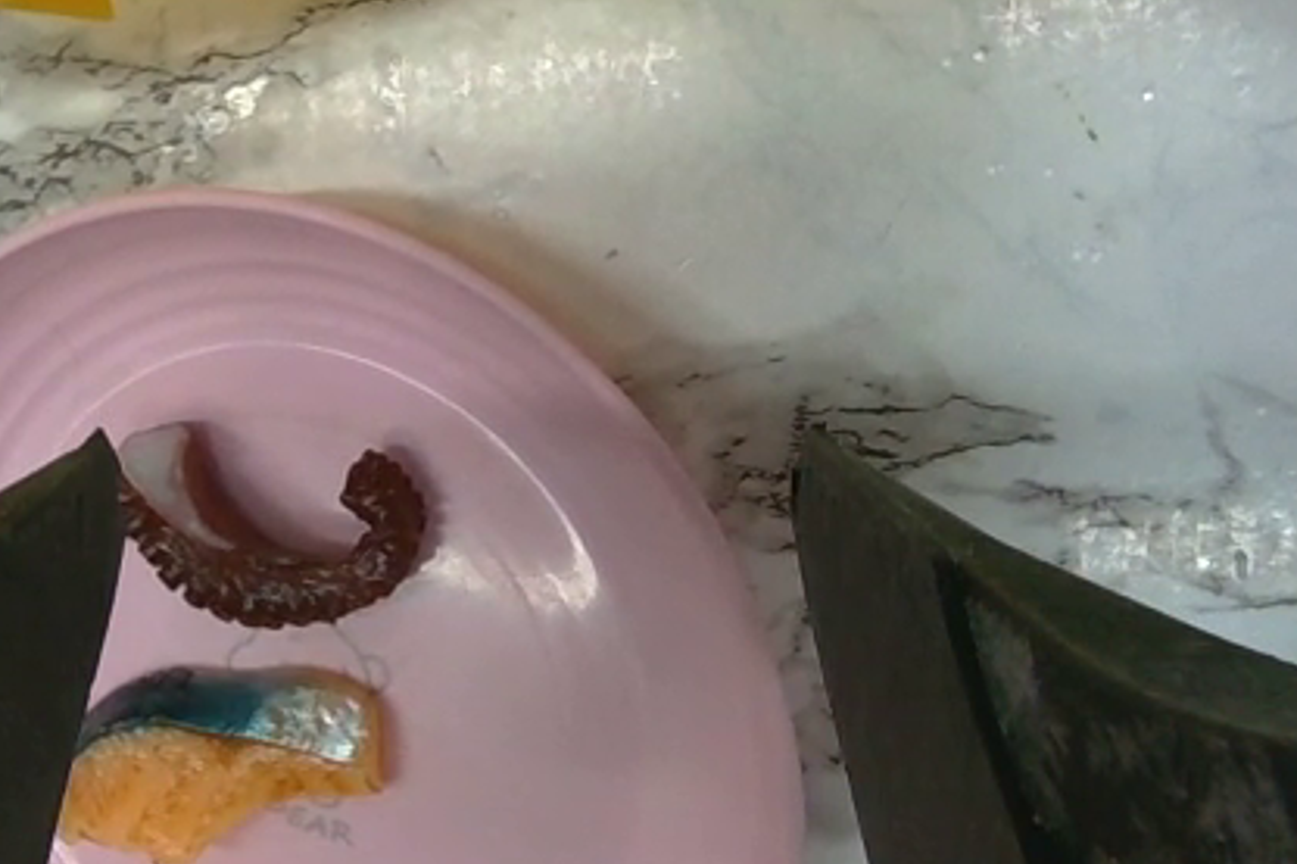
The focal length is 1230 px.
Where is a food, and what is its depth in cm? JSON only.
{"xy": [194, 747], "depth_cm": 23.5}
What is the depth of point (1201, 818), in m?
0.06
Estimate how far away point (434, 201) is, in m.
0.22
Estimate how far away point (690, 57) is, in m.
0.20
